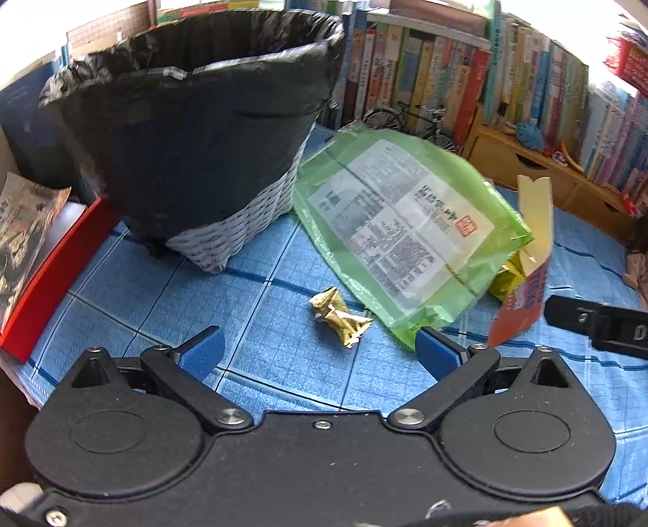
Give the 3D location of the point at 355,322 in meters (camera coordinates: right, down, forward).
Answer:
(0.032, 0.065, 0.289)

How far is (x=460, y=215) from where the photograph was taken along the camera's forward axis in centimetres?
30.7

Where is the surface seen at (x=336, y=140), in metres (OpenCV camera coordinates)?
(0.021, -0.170, 0.423)

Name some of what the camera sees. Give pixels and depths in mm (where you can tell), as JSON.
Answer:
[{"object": "black liner", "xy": [195, 133], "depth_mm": 162}, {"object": "red-edged magazine tray", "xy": [45, 259]}, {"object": "crumpled gold wrapper", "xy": [339, 316], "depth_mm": 289}, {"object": "large green plastic bag", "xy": [401, 239], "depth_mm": 334}]

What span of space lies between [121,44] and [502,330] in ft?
1.861

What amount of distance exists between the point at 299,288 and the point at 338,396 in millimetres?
123

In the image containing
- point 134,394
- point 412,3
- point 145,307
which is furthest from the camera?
point 412,3

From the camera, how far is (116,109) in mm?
125

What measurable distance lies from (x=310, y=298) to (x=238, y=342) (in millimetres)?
90

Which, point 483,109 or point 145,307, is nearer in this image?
point 145,307

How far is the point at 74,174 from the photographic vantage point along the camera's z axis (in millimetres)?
293

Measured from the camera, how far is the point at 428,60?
416 mm

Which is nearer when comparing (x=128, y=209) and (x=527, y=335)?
(x=128, y=209)

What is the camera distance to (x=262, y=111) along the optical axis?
6.91 inches

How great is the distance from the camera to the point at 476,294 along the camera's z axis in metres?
0.266

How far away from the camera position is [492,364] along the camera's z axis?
3.17 inches

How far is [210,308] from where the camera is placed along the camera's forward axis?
0.993ft

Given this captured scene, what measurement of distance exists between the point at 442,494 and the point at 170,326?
30.9 centimetres
